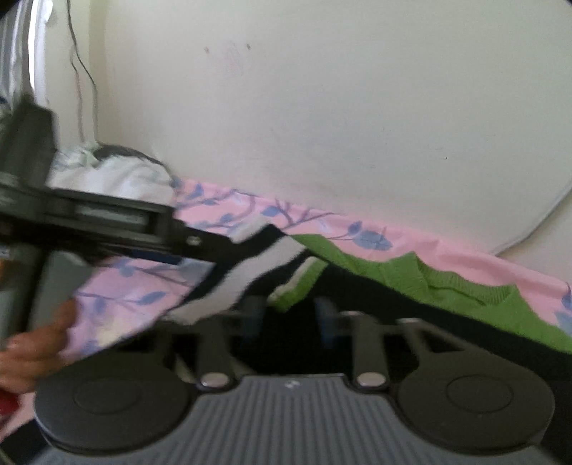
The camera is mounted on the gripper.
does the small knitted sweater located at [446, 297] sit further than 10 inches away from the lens no
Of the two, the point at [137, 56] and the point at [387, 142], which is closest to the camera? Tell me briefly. The point at [387, 142], I think.
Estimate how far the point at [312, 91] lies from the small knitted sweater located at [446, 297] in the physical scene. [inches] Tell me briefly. Around 9.6 inches, point to point.
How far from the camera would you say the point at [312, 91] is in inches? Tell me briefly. The camera is 10.0 inches from the point at [312, 91].
